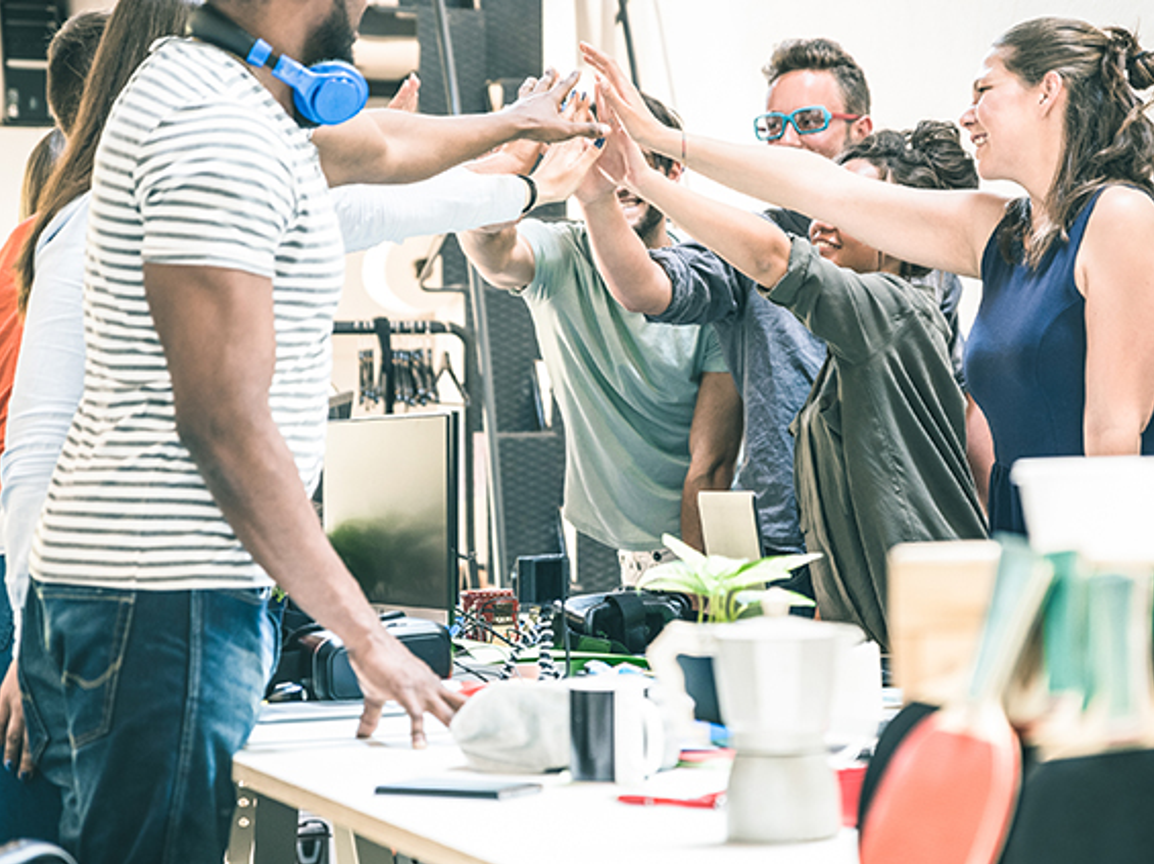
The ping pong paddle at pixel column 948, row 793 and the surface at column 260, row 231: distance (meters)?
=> 0.96m
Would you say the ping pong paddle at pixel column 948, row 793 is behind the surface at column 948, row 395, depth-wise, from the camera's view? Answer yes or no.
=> no
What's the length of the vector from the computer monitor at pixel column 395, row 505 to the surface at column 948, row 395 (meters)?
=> 0.81m
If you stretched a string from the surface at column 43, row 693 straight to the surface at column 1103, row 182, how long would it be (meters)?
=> 1.43m
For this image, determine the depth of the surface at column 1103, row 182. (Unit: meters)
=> 2.76m
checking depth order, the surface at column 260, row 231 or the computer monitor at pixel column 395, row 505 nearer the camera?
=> the surface at column 260, row 231
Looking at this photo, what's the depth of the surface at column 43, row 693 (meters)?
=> 2.10m
